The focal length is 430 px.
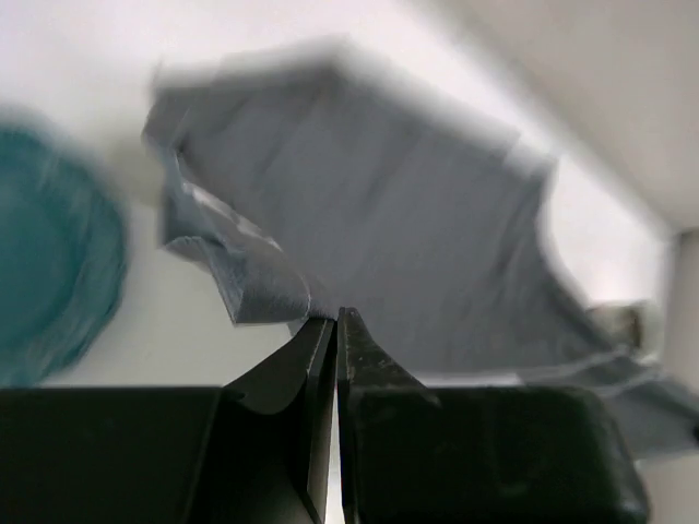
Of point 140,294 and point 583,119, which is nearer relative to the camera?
point 140,294

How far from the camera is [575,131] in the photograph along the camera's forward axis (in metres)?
0.666

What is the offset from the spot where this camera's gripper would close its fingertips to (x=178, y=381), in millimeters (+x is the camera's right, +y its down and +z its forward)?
(-139, 78, 204)

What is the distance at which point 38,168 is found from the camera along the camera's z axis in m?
0.303

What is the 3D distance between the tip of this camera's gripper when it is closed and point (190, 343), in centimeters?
25.2

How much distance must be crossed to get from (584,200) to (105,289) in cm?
65.8

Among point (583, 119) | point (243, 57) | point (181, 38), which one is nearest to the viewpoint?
point (181, 38)

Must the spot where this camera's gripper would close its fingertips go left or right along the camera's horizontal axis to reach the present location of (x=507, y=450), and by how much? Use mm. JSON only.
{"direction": "right", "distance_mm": 17}

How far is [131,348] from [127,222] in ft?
0.331

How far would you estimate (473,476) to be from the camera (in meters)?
0.030

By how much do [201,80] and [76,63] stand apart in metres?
0.092

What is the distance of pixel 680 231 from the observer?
32.51 inches

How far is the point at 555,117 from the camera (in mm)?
642

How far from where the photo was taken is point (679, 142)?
627 millimetres

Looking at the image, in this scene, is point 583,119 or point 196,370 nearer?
point 196,370

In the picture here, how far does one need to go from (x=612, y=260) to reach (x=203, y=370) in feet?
2.137

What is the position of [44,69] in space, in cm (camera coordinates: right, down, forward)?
(-23.0, -14.8, 31.6)

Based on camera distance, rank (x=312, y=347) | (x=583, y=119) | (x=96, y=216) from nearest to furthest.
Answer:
(x=312, y=347) → (x=96, y=216) → (x=583, y=119)

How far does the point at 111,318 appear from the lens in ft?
1.079

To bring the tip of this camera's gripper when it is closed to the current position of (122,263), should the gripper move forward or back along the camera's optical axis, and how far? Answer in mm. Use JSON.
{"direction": "forward", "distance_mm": 182}

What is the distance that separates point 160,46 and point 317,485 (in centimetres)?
38.6

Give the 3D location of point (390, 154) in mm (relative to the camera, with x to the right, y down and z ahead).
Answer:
(38, -114, 427)

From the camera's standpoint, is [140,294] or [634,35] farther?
[634,35]

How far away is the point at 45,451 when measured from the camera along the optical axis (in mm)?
31

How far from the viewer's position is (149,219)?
34.6 centimetres

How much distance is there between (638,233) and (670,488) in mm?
424

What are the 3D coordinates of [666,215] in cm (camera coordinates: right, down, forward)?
(58.9, -9.9, 79.3)
